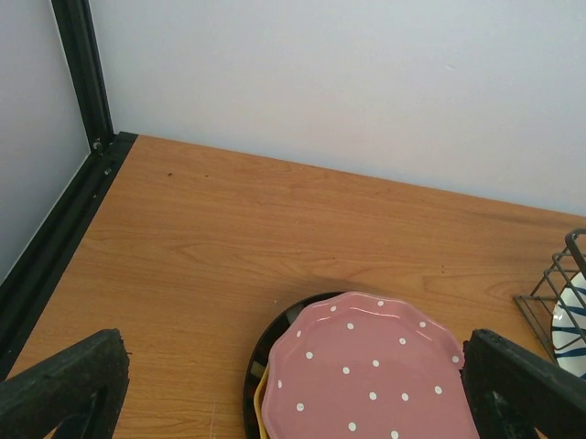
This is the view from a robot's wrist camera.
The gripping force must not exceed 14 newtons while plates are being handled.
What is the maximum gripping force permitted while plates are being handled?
14 newtons
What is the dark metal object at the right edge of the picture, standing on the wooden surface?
A wire rack
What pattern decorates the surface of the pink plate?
White polka dots
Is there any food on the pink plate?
No
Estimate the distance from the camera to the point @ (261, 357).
About 33.2 centimetres from the camera.
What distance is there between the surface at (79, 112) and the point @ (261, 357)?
43.0 centimetres
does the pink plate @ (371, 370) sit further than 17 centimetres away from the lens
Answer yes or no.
Yes
